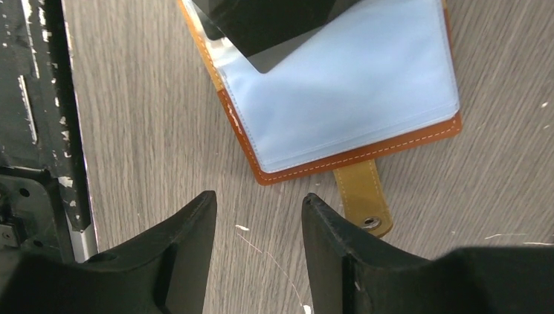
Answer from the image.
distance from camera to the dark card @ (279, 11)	12.6 cm
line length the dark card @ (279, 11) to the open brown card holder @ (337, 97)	4.3 cm
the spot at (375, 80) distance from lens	13.8 cm
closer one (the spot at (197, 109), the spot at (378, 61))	The spot at (378, 61)
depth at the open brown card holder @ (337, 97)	14.2 cm
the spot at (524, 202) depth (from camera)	17.5 cm
